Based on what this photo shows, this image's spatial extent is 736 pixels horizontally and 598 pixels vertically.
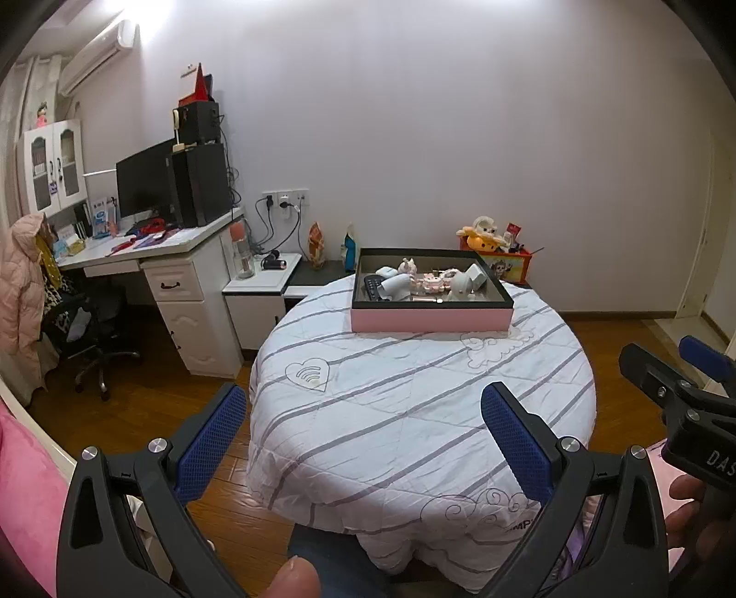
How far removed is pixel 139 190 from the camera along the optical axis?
1.16 m

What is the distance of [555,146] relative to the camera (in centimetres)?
108.3

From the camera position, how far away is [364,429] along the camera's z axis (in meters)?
0.32

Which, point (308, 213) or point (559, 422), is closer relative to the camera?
point (559, 422)

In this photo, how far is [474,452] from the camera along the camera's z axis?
273mm

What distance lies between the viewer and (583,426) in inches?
10.61

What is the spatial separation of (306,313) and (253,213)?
1.10 m

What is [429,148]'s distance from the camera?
3.900 ft

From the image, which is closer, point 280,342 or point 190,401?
point 280,342

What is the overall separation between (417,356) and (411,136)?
3.775 feet

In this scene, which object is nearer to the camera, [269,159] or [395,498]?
[395,498]

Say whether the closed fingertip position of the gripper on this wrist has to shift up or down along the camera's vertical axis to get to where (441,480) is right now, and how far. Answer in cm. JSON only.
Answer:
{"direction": "down", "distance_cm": 15.4}

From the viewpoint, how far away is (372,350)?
436mm

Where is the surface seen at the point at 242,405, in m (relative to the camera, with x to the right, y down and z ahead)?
(-0.049, 0.043, 0.105)

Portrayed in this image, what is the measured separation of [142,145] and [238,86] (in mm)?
734

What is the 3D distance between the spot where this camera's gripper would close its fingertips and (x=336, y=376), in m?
0.27

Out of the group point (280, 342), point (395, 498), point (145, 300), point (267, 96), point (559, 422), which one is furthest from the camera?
point (145, 300)

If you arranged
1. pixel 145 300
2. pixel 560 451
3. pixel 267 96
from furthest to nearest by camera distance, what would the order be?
pixel 145 300
pixel 267 96
pixel 560 451

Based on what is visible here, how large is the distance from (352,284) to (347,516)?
461mm

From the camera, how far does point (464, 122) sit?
3.606 feet

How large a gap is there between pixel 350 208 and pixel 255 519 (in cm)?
142.5

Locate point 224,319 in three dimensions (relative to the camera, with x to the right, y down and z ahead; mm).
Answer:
(-644, 77, 1232)

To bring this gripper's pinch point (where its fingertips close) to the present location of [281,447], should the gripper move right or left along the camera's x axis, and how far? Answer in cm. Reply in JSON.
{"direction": "left", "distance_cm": 9.5}

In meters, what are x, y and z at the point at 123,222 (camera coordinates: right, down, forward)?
(-1.605, -0.542, 1.356)

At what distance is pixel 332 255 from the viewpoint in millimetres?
1504

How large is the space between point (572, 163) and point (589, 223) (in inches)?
15.62

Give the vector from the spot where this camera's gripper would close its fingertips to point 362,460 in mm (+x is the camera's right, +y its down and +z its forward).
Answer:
(2, 140, 148)
